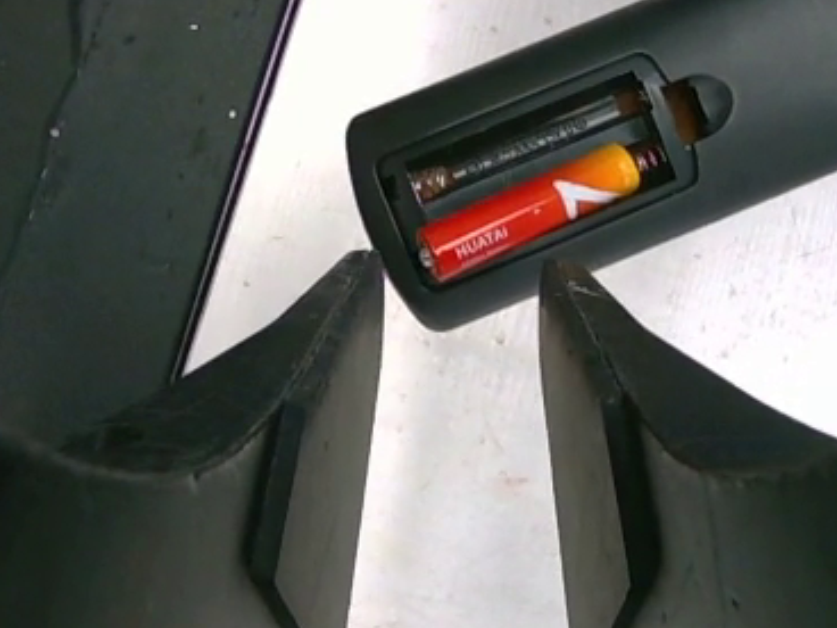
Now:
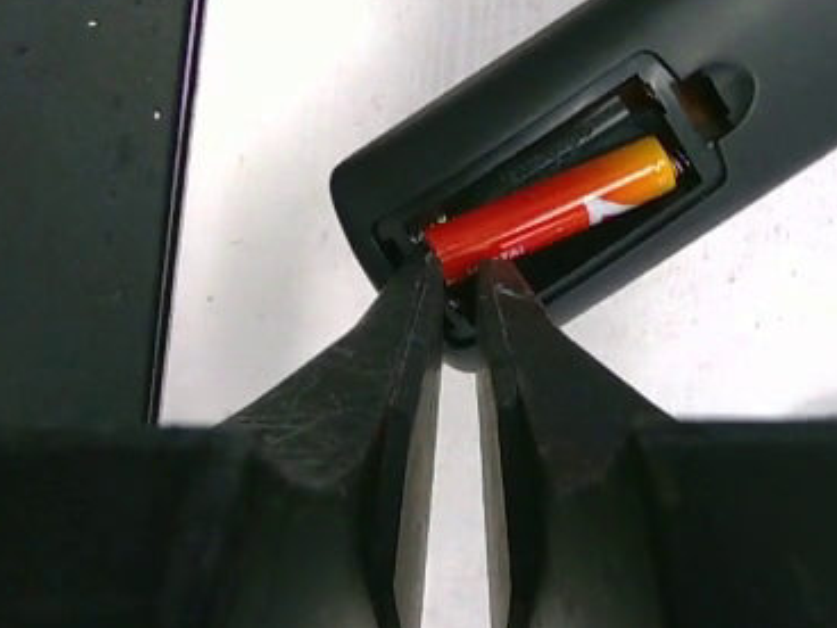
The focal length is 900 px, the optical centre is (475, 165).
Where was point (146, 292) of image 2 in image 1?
[192, 268]
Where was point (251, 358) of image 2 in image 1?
hidden
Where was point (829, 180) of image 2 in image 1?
[826, 278]
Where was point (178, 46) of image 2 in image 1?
[262, 58]
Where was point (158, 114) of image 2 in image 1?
[233, 114]
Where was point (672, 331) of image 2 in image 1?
hidden
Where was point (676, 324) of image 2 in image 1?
hidden
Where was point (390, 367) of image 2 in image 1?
on the gripper
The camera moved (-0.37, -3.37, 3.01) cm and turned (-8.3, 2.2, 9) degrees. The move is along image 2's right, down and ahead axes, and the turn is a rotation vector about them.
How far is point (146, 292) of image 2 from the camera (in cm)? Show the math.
Match in image 1: (192, 268)
Lens distortion: small
Corrected for the turn = (192, 268) rotated by (8.3, -2.2, -9) degrees = (166, 184)
Parallax in y = 184 - 292 = -108 px
Pixels from centre = 184 - 165 = 19 px
Depth = (focal length · move down - pixels from centre · move ahead) / parallax = (900 · (-3.37) - 19 · 3.01) / (-108) = (-3033 - 57.19) / (-108) = -3090.19 / (-108) = 28.6 cm
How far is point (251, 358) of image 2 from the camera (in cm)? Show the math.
Match in image 1: hidden, so can't triangulate
Depth by eye ≈ 29.5 cm
